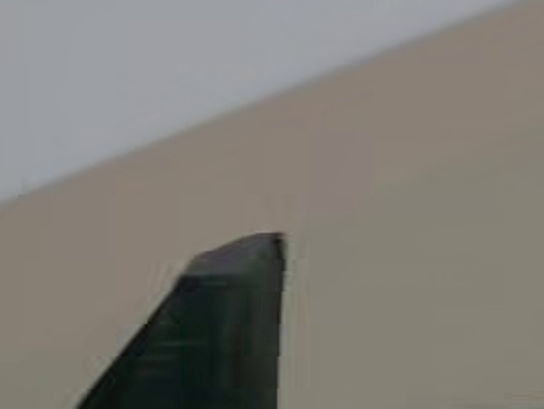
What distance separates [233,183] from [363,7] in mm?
225

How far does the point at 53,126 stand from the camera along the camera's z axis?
57.9 cm

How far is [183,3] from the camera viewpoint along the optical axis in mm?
579

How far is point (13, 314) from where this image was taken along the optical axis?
1.420 ft

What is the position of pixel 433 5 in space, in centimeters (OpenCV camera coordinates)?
(13.7, -17.0, 65.9)

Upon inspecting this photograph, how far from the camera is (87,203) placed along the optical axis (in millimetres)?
521

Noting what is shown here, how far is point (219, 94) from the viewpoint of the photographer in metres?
0.616

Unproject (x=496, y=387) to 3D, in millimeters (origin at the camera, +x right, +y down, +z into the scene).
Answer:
(82, 67, 284)

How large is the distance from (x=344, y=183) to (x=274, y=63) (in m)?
0.198

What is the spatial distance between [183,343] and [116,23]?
0.525 metres

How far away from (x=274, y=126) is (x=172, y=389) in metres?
0.490

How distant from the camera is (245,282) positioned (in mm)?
79

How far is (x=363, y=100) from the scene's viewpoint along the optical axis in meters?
0.554

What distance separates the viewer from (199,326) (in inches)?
2.87

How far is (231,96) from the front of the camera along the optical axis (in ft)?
2.035

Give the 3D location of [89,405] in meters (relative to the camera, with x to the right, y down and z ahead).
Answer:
(-0.015, 0.017, 0.068)
